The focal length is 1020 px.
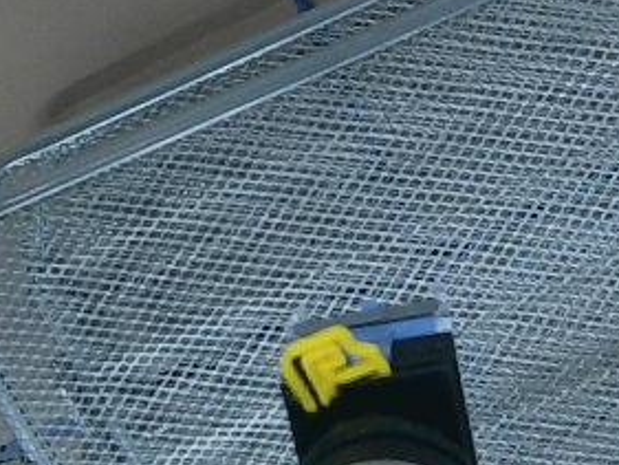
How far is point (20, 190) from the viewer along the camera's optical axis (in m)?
0.255

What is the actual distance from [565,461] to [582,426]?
0.055 ft

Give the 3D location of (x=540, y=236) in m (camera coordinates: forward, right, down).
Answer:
(0.404, 0.091, 0.002)

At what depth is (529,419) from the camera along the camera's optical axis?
0.422m

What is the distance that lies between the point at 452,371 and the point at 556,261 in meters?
0.234

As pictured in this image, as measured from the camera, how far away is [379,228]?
39.9 centimetres

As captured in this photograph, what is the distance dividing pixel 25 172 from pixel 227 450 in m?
0.159

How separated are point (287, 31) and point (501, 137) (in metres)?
0.122

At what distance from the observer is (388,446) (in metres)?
0.173

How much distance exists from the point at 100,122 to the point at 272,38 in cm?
5.7

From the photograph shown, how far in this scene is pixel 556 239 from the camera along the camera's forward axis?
404mm

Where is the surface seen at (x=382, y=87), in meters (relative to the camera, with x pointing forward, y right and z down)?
(0.385, 0.028, -0.055)

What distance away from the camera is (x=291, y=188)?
0.394 metres

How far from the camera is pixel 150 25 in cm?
39.2

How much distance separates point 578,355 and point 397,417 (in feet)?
0.823

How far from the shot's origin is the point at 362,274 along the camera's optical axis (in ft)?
1.322

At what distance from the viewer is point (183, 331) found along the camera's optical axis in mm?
405

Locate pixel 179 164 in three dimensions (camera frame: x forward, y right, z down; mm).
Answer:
(389, -50, -26)
